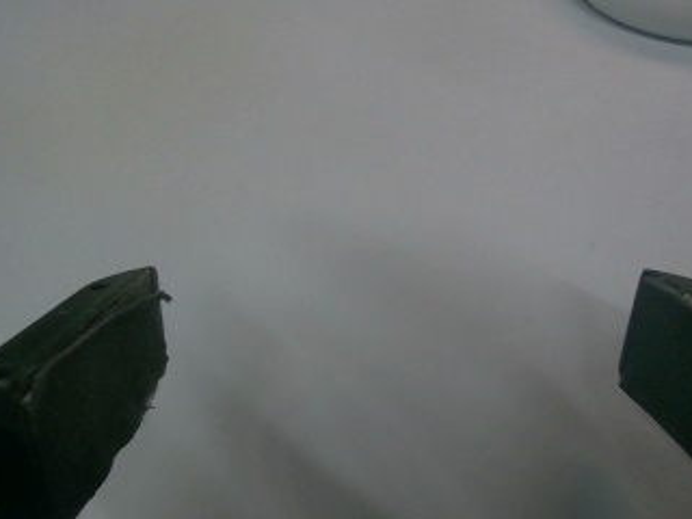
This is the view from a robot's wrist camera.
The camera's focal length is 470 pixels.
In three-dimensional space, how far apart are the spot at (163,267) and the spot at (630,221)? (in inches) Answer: about 5.6 inches
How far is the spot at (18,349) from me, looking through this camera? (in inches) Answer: about 2.4 inches
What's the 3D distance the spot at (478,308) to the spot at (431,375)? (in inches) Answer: about 0.9 inches
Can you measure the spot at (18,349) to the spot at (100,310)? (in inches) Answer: about 0.5 inches
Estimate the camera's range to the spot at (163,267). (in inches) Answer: about 5.9 inches
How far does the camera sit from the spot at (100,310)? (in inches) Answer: about 2.8 inches
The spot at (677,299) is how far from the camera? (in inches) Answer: about 2.9 inches
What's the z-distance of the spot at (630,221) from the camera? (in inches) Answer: about 5.4 inches
